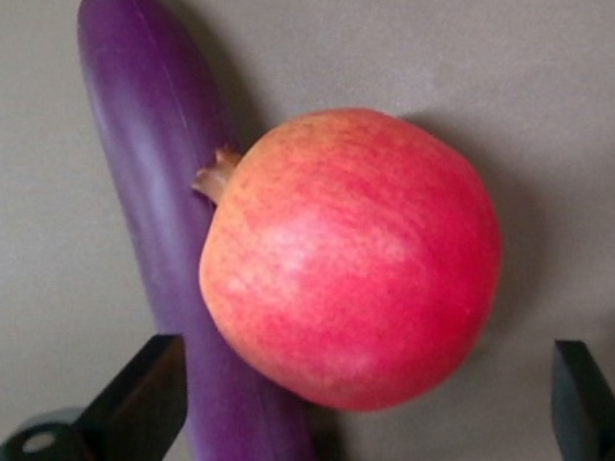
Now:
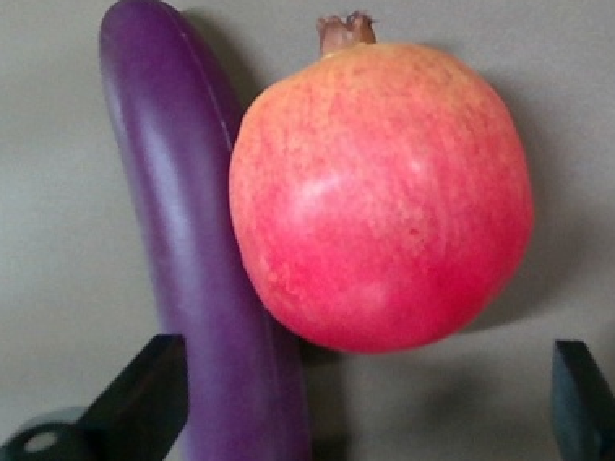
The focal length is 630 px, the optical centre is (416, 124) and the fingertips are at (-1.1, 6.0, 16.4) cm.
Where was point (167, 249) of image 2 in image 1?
[158, 243]
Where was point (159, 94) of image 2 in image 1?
[137, 80]
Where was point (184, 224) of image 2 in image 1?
[171, 214]
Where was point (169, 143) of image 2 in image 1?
[150, 131]
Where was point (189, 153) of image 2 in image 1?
[169, 138]
